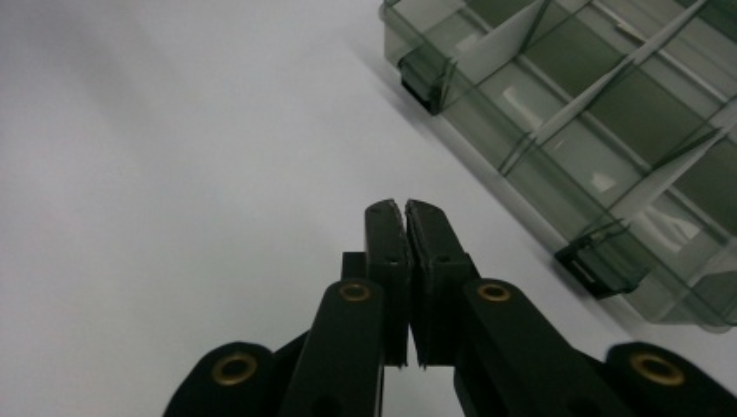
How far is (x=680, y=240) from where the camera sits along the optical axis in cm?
18.0

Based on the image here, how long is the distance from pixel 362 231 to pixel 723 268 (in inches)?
6.68

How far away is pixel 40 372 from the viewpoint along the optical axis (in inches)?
6.65

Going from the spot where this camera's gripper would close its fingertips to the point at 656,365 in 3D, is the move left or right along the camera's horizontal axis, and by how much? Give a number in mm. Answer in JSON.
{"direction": "right", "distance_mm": 35}

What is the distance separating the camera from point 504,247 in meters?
0.18

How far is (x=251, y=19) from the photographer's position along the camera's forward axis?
23.0 cm

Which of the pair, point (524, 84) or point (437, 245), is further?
point (524, 84)

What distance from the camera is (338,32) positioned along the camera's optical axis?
8.88 inches

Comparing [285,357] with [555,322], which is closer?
[285,357]

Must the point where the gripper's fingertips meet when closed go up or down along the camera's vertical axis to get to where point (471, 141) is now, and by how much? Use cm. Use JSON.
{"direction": "up", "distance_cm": 4.0}

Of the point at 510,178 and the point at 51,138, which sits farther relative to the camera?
the point at 51,138

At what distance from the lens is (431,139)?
20.1 centimetres

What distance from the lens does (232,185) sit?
196 mm

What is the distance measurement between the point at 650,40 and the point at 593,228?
0.298ft

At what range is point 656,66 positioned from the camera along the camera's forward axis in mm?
211

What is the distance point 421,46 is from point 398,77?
0.04 m

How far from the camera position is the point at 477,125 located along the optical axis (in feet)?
0.58

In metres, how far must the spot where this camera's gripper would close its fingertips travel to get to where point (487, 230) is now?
0.09

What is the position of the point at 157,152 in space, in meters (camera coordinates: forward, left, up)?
(0.203, 0.114, 0.030)

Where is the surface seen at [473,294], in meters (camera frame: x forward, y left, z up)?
(0.070, -0.020, -0.016)

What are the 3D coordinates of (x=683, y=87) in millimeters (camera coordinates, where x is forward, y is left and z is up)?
(207, -174, 66)

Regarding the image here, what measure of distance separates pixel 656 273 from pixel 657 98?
80 millimetres

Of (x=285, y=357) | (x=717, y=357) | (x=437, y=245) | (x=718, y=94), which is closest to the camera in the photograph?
(x=285, y=357)

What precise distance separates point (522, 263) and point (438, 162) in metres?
0.06

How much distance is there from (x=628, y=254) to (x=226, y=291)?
171 mm

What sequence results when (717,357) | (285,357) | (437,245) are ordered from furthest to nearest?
1. (717,357)
2. (437,245)
3. (285,357)

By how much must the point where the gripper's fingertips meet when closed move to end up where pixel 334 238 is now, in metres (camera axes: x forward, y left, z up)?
(0.073, 0.025, -0.009)
